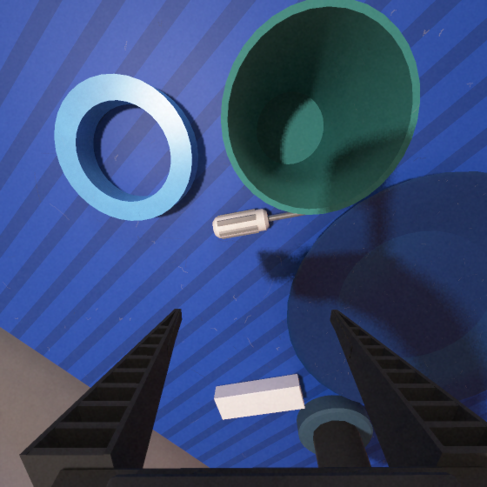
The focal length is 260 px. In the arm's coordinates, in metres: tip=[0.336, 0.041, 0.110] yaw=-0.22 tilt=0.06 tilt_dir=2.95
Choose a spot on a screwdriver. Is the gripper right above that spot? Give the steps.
Screwdriver: pixel (245, 223)
Spot straight below the gripper: (256, 231)
Gap right in the picture ~ -0.010 m
Gap up in the picture ~ 0.014 m
Picture right, in the arm's axes = (cos(yaw), sin(yaw)) = (cos(-0.22), sin(-0.22)) = (0.976, -0.218)
Picture up, in the arm's axes = (-sin(yaw), cos(yaw)) = (0.218, 0.976)
Move = gap right * picture right + gap up * picture up = -0.010 * (0.976, -0.218) + 0.014 * (0.218, 0.976) = (-0.007, 0.016) m
Target = tip + move = (0.336, 0.041) + (-0.007, 0.016) = (0.329, 0.057) m
Distance to move = sqrt((-0.007)**2 + 0.016**2) = 0.017 m
Lined up (within 0.02 m)? 0.017 < 0.02, so yes
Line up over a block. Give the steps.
Block: pixel (259, 396)
Spot straight below the gripper: (256, 231)
Gap right in the picture ~ 0.009 m
Gap up in the picture ~ -0.197 m
Picture right, in the arm's axes = (cos(yaw), sin(yaw)) = (cos(-0.22), sin(-0.22)) = (0.976, -0.218)
Picture up, in the arm's axes = (-sin(yaw), cos(yaw)) = (0.218, 0.976)
Move = gap right * picture right + gap up * picture up = 0.009 * (0.976, -0.218) + (-0.197) * (0.218, 0.976) = (-0.034, -0.194) m
Target = tip + move = (0.336, 0.041) + (-0.034, -0.194) = (0.302, -0.153) m
Distance to move = sqrt((-0.034)**2 + (-0.194)**2) = 0.197 m
Lined up before the move (within 0.02 m)? 0.197 >= 0.02, so no
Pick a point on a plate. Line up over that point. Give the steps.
Plate: pixel (401, 283)
Spot straight below the gripper: (256, 231)
Gap right in the picture ~ 0.144 m
Gap up in the picture ~ -0.049 m
Picture right, in the arm's axes = (cos(yaw), sin(yaw)) = (cos(-0.22), sin(-0.22)) = (0.976, -0.218)
Picture up, in the arm's axes = (-sin(yaw), cos(yaw)) = (0.218, 0.976)
Move = gap right * picture right + gap up * picture up = 0.144 * (0.976, -0.218) + (-0.049) * (0.218, 0.976) = (0.130, -0.079) m
Target = tip + move = (0.336, 0.041) + (0.130, -0.079) = (0.466, -0.038) m
Distance to move = sqrt(0.130**2 + (-0.079)**2) = 0.152 m
Lined up before the move (within 0.02 m)? 0.152 >= 0.02, so no
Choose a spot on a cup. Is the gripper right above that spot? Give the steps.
Cup: pixel (320, 105)
Spot straight below the gripper: (256, 231)
Gap right in the picture ~ 0.045 m
Gap up in the picture ~ 0.106 m
Picture right, in the arm's axes = (cos(yaw), sin(yaw)) = (cos(-0.22), sin(-0.22)) = (0.976, -0.218)
Picture up, in the arm's axes = (-sin(yaw), cos(yaw)) = (0.218, 0.976)
Move = gap right * picture right + gap up * picture up = 0.045 * (0.976, -0.218) + 0.106 * (0.218, 0.976) = (0.067, 0.094) m
Target = tip + move = (0.336, 0.041) + (0.067, 0.094) = (0.403, 0.135) m
Distance to move = sqrt(0.067**2 + 0.094**2) = 0.115 m
Lined up (within 0.02 m)? 0.115 >= 0.02, so no
